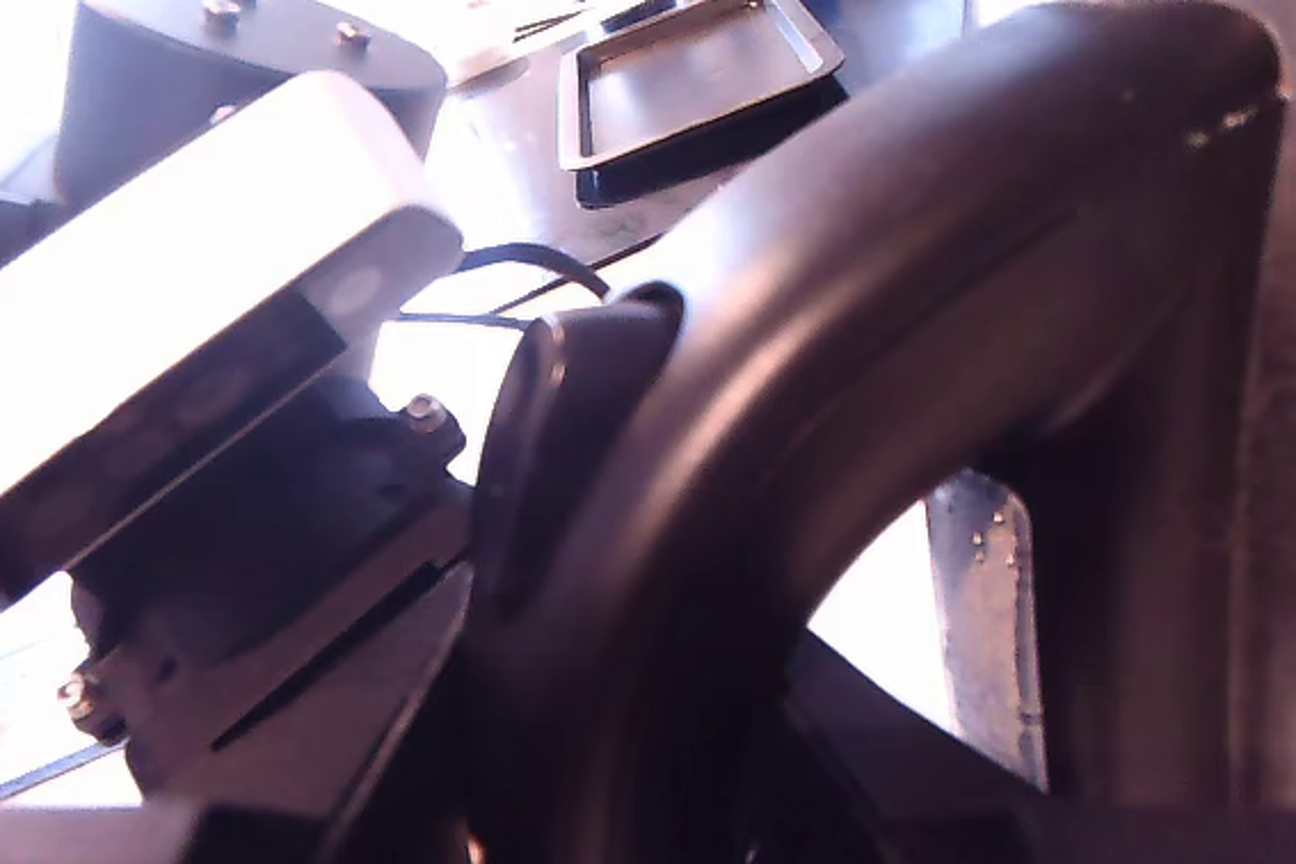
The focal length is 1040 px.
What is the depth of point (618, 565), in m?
0.081
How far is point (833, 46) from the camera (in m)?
0.788
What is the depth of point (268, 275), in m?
0.122
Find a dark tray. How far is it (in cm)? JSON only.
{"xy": [684, 72], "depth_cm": 88.8}
